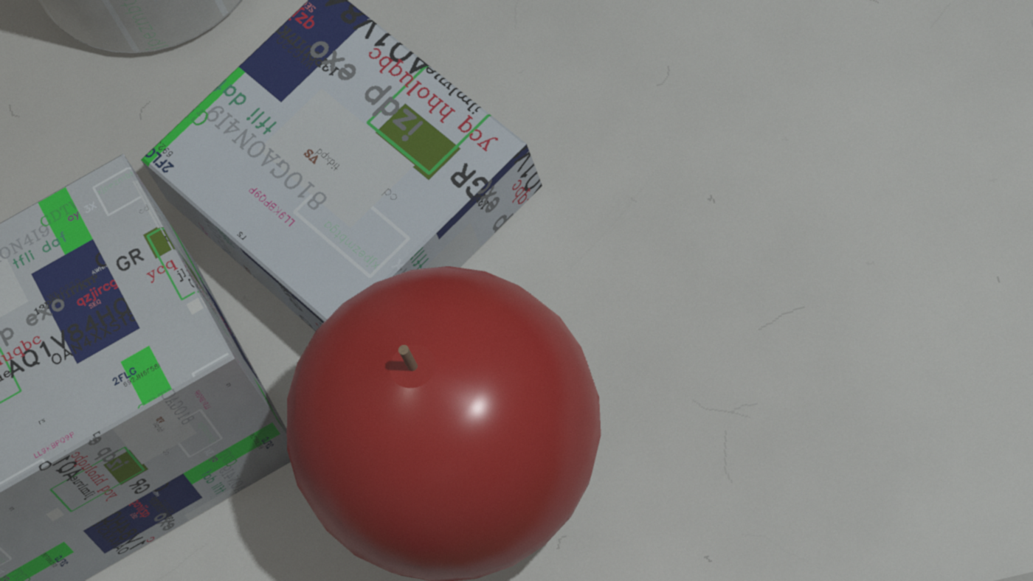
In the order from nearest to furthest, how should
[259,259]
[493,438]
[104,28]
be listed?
[493,438], [259,259], [104,28]

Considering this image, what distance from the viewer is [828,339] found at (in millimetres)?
723

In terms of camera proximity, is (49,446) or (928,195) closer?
(49,446)

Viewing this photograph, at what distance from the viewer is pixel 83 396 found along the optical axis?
2.226 feet

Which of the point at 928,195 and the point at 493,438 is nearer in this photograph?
the point at 493,438

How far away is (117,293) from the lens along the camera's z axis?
27.14 inches

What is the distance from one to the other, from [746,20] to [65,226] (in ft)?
0.669

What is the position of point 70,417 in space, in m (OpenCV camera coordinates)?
(-0.112, 0.032, 0.677)

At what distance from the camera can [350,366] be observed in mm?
665

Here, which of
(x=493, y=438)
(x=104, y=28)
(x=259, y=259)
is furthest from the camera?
(x=104, y=28)

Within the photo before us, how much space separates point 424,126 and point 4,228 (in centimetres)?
11.8

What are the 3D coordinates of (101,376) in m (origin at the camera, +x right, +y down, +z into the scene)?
(-0.104, 0.022, 0.680)

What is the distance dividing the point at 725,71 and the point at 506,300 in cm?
12.5

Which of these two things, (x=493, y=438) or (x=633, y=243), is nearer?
(x=493, y=438)

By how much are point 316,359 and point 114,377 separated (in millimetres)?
52

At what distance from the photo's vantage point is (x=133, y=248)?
2.277ft

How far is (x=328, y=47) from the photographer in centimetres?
75.9

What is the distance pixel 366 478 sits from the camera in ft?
2.162

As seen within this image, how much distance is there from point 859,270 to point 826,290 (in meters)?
0.011

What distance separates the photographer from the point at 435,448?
65.4 centimetres

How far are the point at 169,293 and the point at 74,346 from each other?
27 mm

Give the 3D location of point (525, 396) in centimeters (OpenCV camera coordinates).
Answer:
(0.2, 2.6, 66.0)

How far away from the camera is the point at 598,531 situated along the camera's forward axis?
0.712 metres
